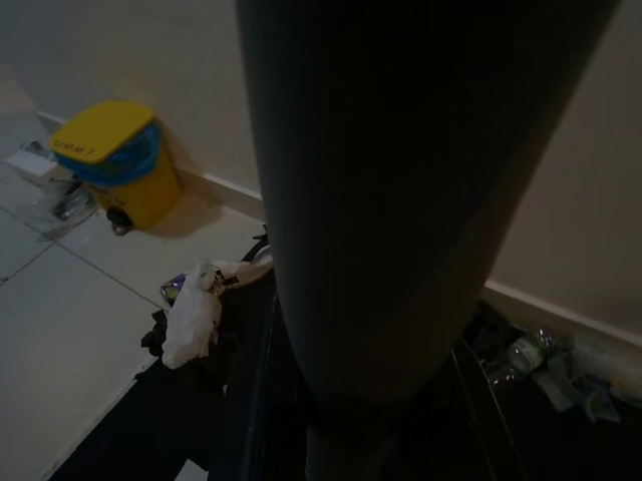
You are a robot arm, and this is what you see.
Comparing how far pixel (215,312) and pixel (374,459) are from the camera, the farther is pixel (215,312).
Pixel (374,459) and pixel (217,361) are 23.0 in apart.
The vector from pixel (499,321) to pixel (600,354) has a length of 5.2 in.
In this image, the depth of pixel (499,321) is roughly 24.1 in.
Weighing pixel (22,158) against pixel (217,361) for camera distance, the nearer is pixel (217,361).
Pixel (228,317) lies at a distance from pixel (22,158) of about 28.8 in.
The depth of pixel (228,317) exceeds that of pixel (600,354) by 5.9 in.
